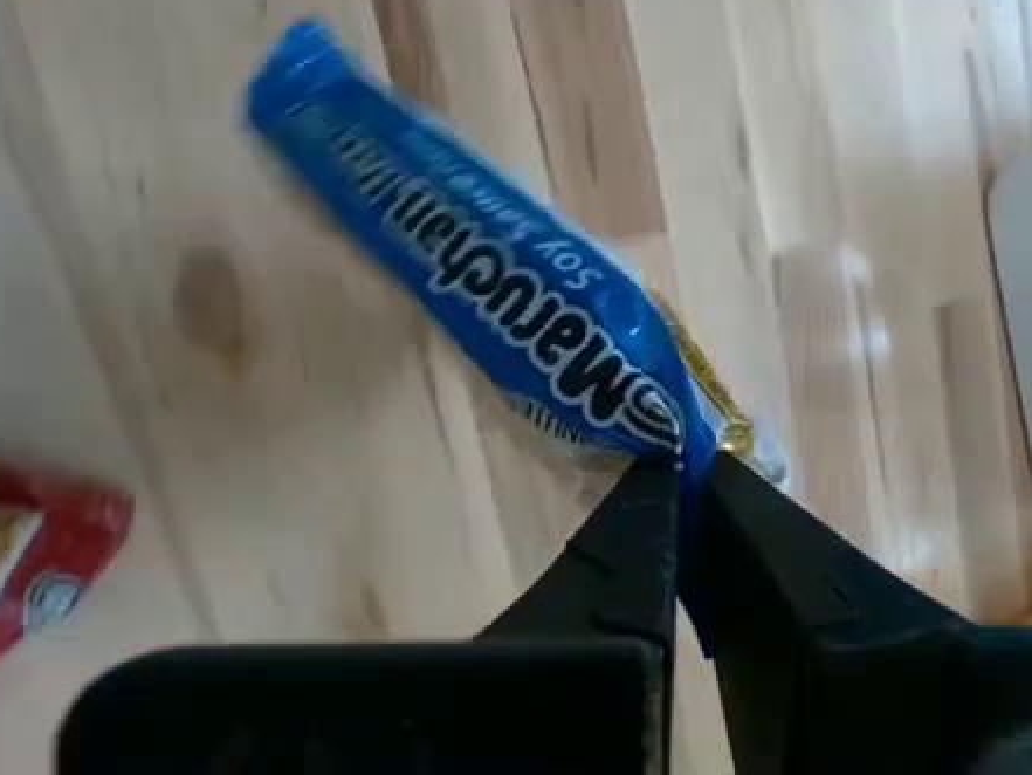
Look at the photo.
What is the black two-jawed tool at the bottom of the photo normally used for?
It is normally used for gripping and picking up objects.

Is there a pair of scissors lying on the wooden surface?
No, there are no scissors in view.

What distance separates the blue packet near (469, 275) from the camera (cm)? Use a full sentence.
Looking through the camera, the blue packet near (469, 275) is about 11.2cm away.

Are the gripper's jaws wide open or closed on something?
The jaws are closed, pinching the end of a packet between them.

Planning a pinch grasp on the blue packet near (469, 275): how wide is it (cm)? Tell me briefly.
For the blue packet near (469, 275), the width is 2.4cm.

